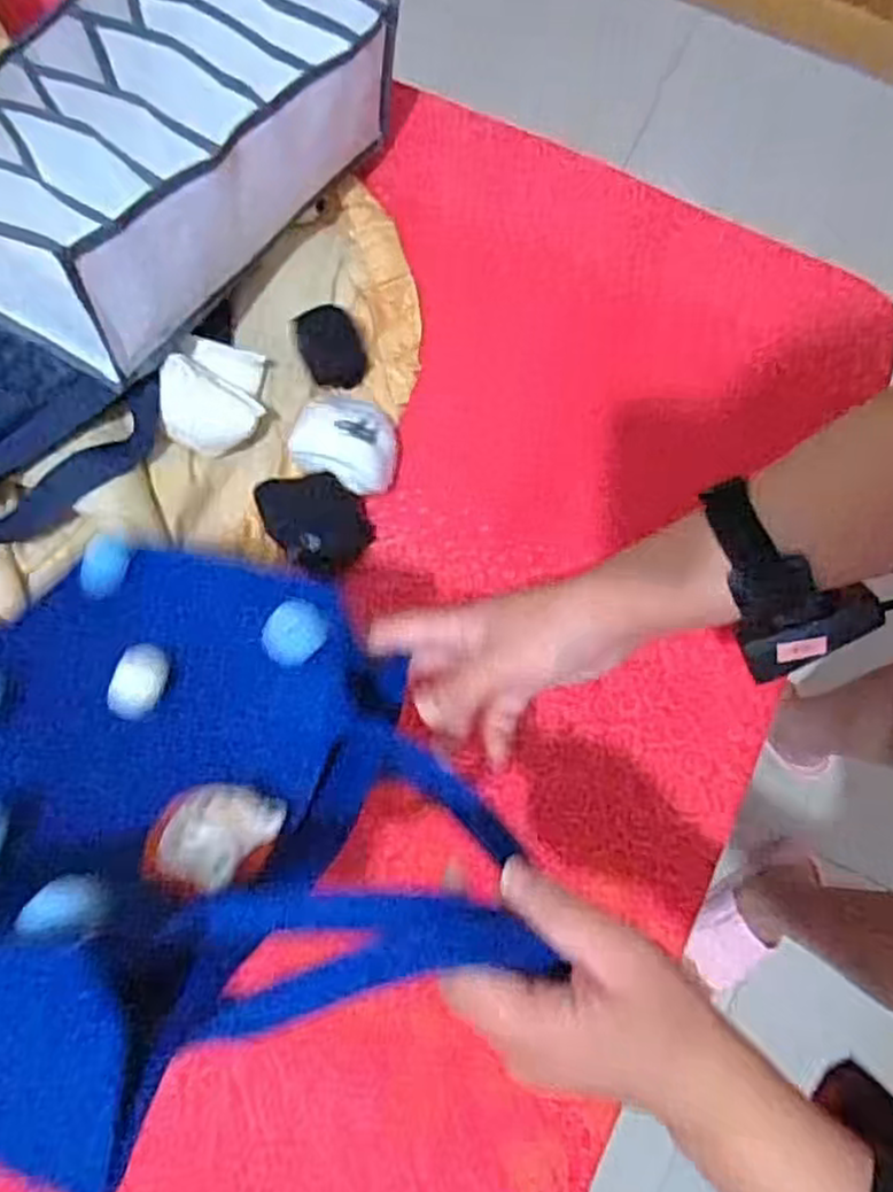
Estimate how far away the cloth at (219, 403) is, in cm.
65.6
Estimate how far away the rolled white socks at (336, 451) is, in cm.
67.2
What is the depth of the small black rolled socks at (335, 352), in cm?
68.9
